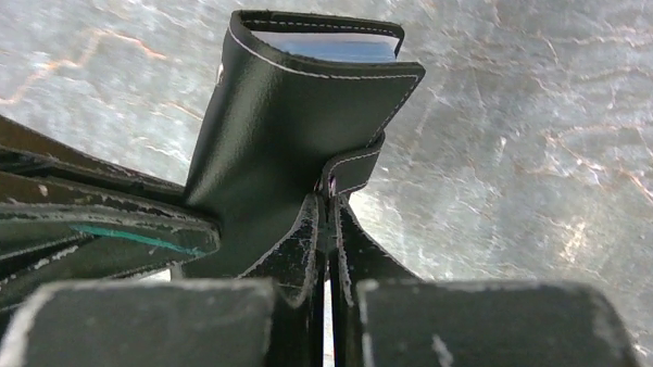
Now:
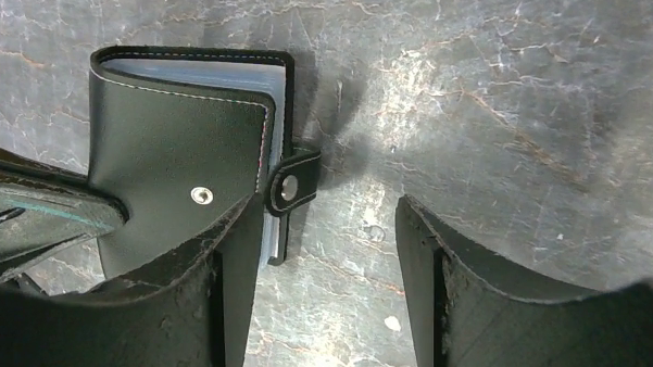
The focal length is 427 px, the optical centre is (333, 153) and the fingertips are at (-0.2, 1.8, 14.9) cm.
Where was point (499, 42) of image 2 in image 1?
out of view
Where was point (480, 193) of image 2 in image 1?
[620, 256]
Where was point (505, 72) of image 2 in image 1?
out of view
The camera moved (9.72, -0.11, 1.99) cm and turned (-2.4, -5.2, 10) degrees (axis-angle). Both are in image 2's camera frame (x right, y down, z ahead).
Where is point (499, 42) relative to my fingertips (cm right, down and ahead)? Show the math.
In image 1: out of view, so can't triangulate
Estimated depth ≈ 14.9 cm
Right of the camera = (x - centre x) × depth / focal length = (499 - 333) × 14.9 / 427 = 5.8 cm
Down from the camera = (y - centre y) × depth / focal length = (42 - 153) × 14.9 / 427 = -3.9 cm
From the fingertips = (right, down, depth) - fingertips = (5.8, -3.9, 14.9) - (-0.2, 1.8, 14.9) = (6.0, -5.7, 0.0) cm
If I closed now, would that point be between the fingertips? no
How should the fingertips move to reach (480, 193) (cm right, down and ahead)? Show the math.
In image 1: (620, 256)
Lens distortion: small
Without the rotation = (620, 256) rotated by (2.4, 5.2, -10) degrees = (691, 186)
Shift in x = 691 - 480 = 211 px
Pixels from centre = 691 - 333 = 358 px
Depth = (focal length × move right - pixels from centre × move ahead) / shift = (427 × 9.72 - 358 × 1.99) / 211 = (4150.44 - 712.42) / 211 = 3438.02 / 211 = 16.3 cm
Right of the camera = (x - centre x) × depth / focal length = (480 - 333) × 16.3 / 427 = 5.6 cm
Down from the camera = (y - centre y) × depth / focal length = (193 - 153) × 16.3 / 427 = 1.5 cm
From the fingertips = (right, down, depth) - fingertips = (5.6, 1.5, 16.3) - (-0.2, 1.8, 14.9) = (5.8, -0.3, 1.4) cm
If I closed now, would that point be between the fingertips? no
